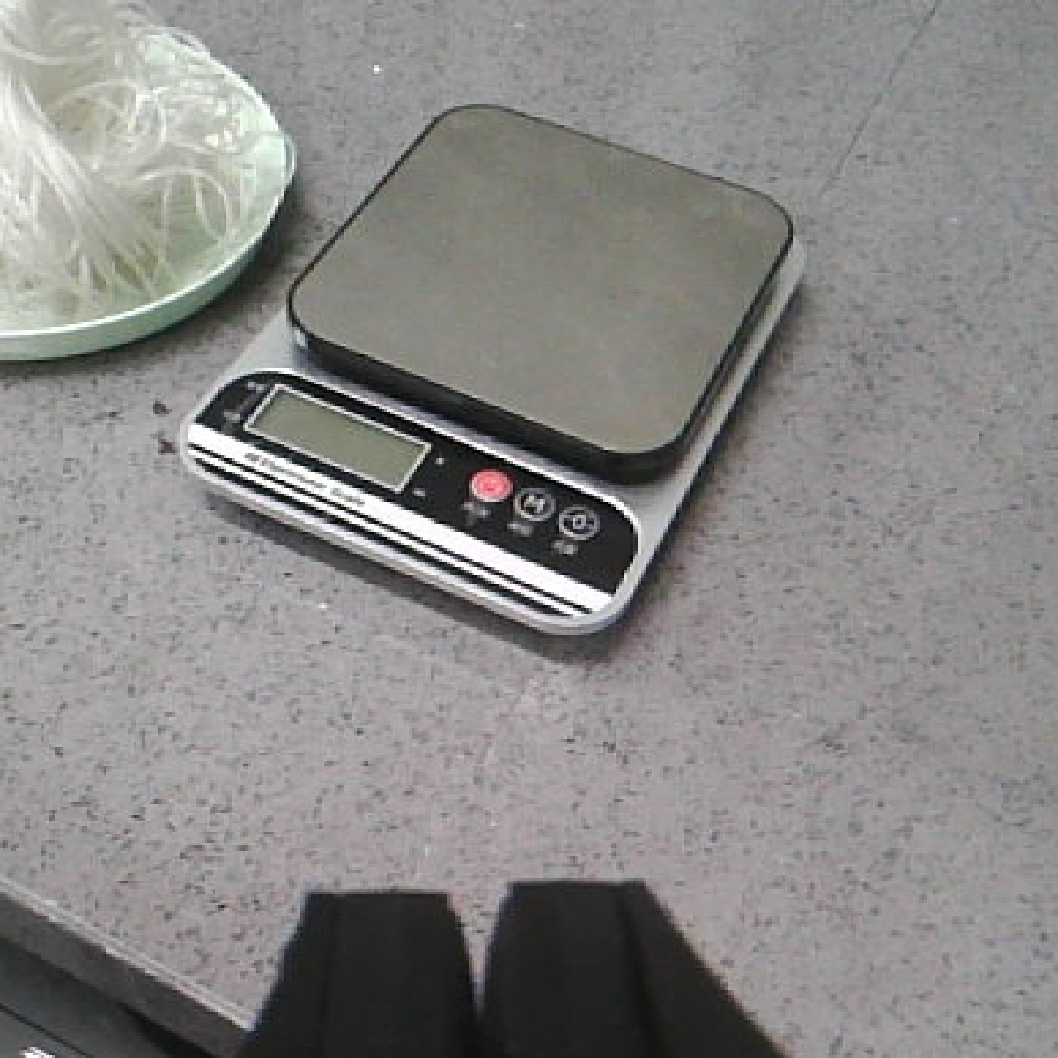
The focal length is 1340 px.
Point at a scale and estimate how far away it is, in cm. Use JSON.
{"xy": [494, 383], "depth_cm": 41.0}
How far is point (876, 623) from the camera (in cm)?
40.7
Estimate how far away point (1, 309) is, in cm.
44.4
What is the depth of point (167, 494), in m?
0.422
